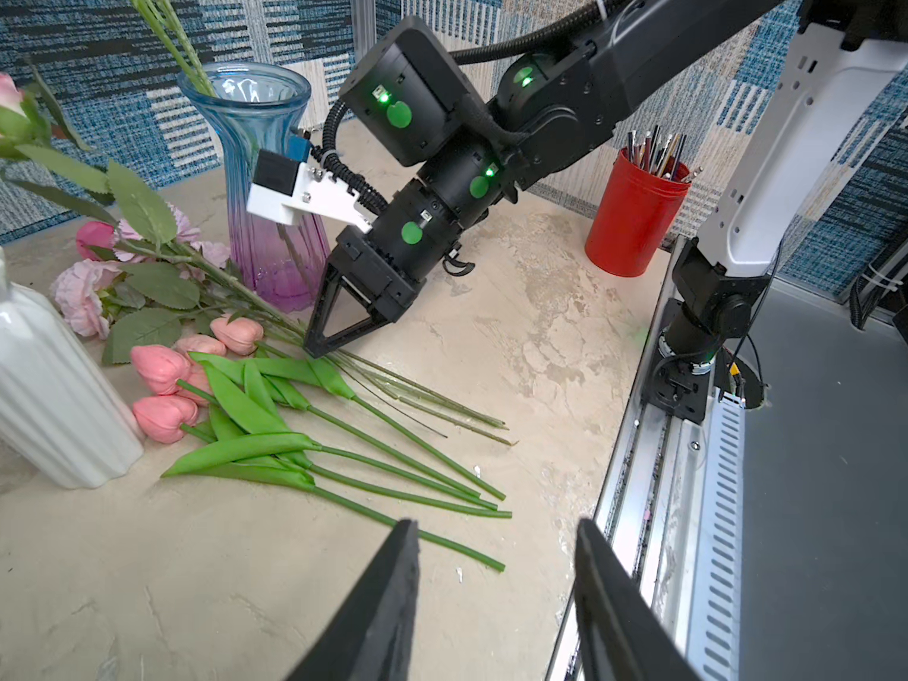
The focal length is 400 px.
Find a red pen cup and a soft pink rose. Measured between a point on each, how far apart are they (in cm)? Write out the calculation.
Red pen cup: pixel (643, 199), depth ≈ 55.1 cm
Soft pink rose: pixel (88, 276), depth ≈ 36.7 cm
Offset in the image plane ≈ 58.9 cm
Depth offset = 55.1 − 36.7 = 18.4 cm
Straight-line distance = √(offset in the image plane² + depth offset²) = √(58.9² + 18.4²) = 61.7 cm
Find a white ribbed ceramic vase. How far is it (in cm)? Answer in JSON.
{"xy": [25, 377], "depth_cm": 23.5}
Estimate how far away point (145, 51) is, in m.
0.547
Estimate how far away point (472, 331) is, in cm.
49.6
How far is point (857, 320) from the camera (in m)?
0.637
